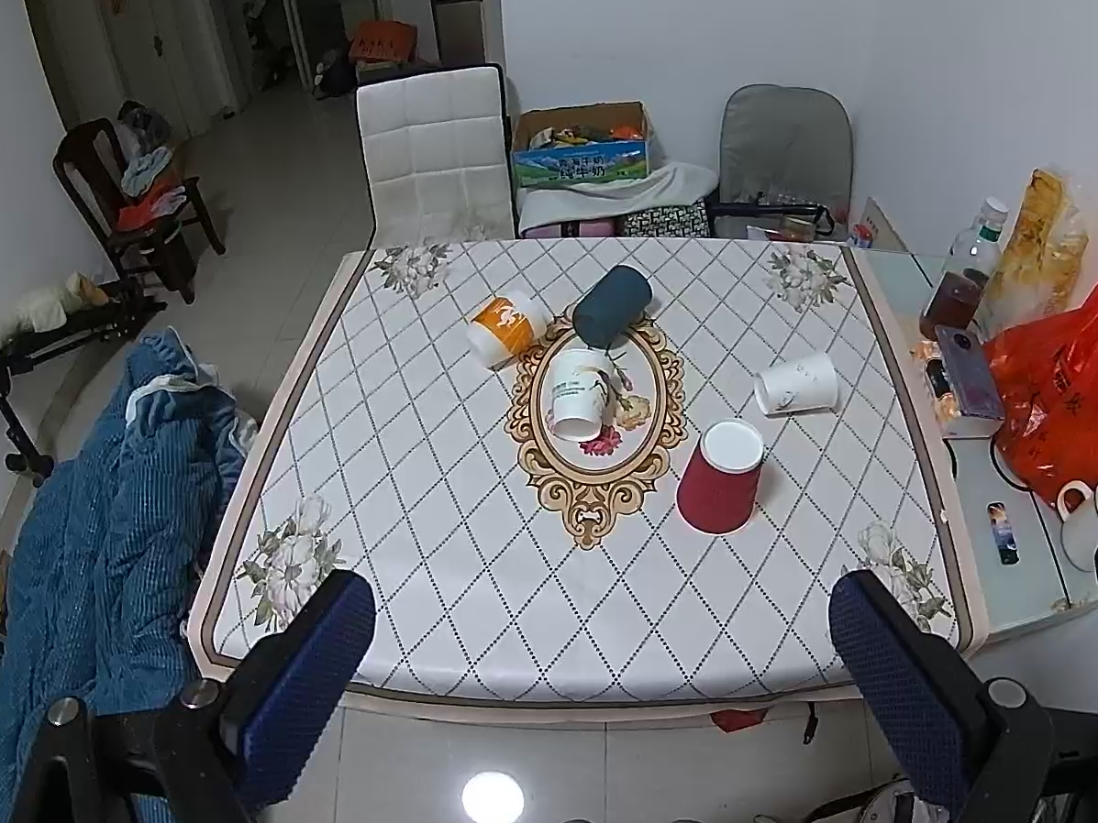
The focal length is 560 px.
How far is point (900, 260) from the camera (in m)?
0.899
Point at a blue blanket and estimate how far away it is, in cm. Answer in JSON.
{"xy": [163, 512], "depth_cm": 83.4}
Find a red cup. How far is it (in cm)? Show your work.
Location: (719, 483)
Edge pixels: (686, 469), (758, 483)
Span in the image = √((758 - 686)² + (483 - 469)²) = 73 px
Physical span ≈ 7.1 cm
Depth = focal length × physical span / span in the image = 560 × 7.1 / 73 = 54.5 cm
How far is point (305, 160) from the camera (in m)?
2.797
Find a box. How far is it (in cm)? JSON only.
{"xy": [602, 160], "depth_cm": 130.1}
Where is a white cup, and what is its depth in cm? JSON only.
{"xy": [805, 384], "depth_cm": 63.3}
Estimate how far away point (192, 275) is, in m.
2.077
